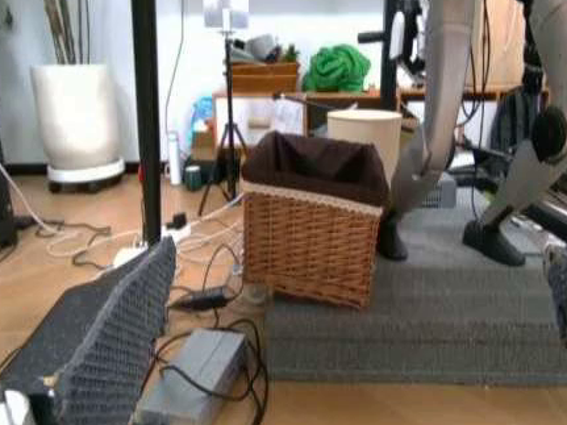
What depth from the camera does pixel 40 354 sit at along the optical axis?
0.08 meters

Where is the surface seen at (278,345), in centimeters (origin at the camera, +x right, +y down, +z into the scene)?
(-1.0, 21.9, 92.4)

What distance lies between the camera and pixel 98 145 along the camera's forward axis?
2.32 m

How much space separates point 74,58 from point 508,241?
2.27m

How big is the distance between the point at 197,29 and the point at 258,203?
1.85 metres

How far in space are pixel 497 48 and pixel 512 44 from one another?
0.10 meters

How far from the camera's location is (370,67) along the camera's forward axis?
7.951 ft

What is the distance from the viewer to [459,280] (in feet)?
3.40

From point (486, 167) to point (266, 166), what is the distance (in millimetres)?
1333

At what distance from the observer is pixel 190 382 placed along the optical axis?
83.4cm

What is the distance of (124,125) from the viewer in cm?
267.5

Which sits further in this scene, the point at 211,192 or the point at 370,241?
the point at 211,192

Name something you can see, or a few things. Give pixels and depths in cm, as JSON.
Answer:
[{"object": "wicker basket", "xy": [311, 237], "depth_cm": 92.2}]

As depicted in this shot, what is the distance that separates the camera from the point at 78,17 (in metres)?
2.38

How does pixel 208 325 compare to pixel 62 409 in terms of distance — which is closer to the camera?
pixel 62 409

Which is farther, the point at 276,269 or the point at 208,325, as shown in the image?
the point at 208,325

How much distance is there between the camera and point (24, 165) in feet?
9.06

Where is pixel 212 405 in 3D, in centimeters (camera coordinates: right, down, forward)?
(-13.9, 28.7, 83.5)
